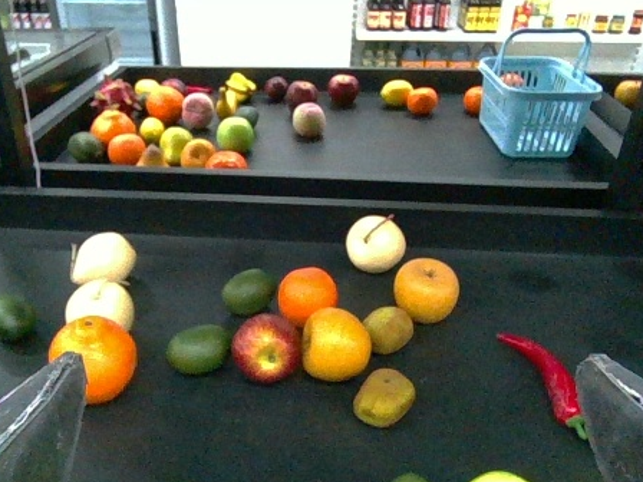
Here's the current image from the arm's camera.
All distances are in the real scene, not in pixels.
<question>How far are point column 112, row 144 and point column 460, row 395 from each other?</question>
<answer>Close to 0.922 m.</answer>
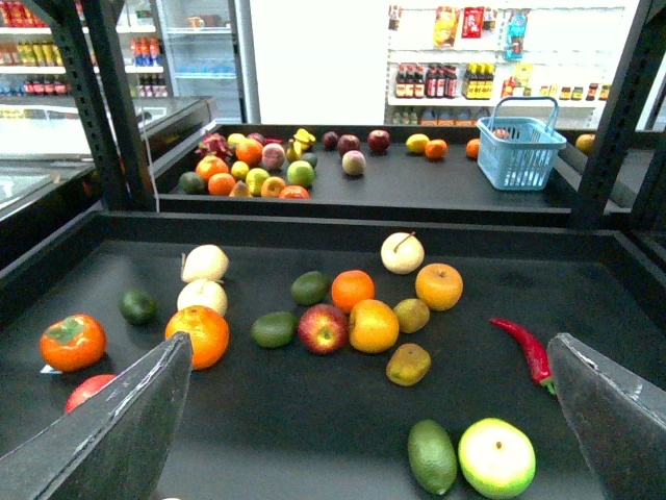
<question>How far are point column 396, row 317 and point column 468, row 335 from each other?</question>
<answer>Close to 0.129 m.</answer>
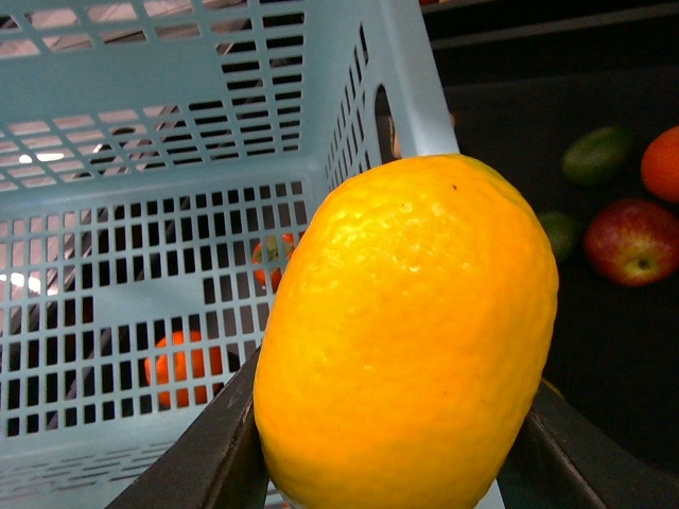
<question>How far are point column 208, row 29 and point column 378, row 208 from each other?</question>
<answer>Close to 0.208 m.</answer>
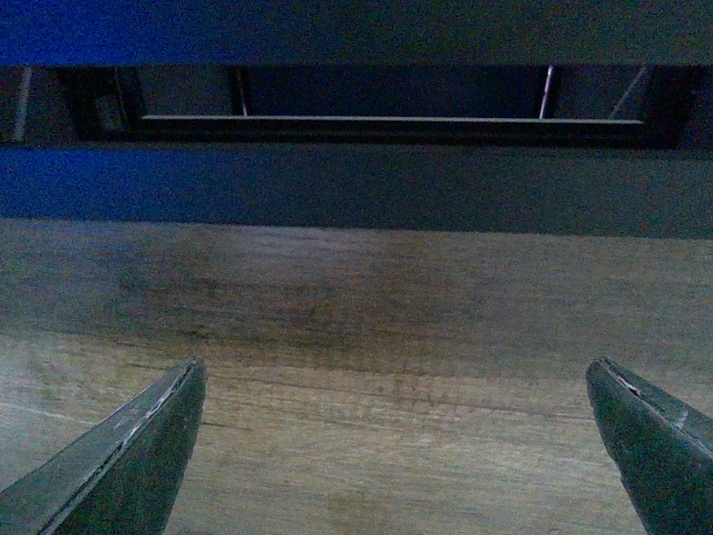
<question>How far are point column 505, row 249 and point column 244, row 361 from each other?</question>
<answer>Close to 0.138 m.</answer>
